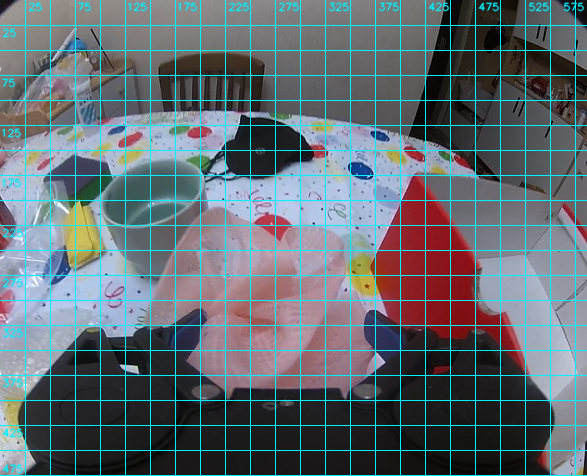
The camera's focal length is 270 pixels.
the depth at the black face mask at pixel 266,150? About 33.8 cm
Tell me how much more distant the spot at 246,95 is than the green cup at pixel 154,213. About 72.8 cm
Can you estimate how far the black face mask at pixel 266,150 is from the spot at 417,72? About 105.9 cm
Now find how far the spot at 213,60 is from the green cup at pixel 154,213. About 94.6 cm
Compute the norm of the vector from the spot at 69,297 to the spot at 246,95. About 102.0 cm
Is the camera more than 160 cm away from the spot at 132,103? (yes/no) No
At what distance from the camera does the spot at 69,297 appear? About 19.1 cm
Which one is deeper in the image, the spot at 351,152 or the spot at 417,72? The spot at 417,72
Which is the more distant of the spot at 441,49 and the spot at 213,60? The spot at 441,49
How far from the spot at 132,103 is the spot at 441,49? About 282.0 cm
